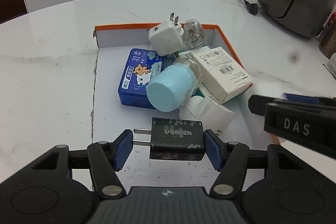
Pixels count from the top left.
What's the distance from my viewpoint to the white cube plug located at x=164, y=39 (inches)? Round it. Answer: That's 10 in.
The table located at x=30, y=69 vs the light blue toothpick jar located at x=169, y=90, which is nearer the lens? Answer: Going with the light blue toothpick jar.
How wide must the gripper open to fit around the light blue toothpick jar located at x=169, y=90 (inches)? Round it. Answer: Looks like 2 in.
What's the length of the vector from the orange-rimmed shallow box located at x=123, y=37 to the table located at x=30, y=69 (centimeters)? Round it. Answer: Best guess: 19 cm.
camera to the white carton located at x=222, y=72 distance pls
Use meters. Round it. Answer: Around 0.25 m.
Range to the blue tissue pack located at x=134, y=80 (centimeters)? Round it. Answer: About 25 cm.
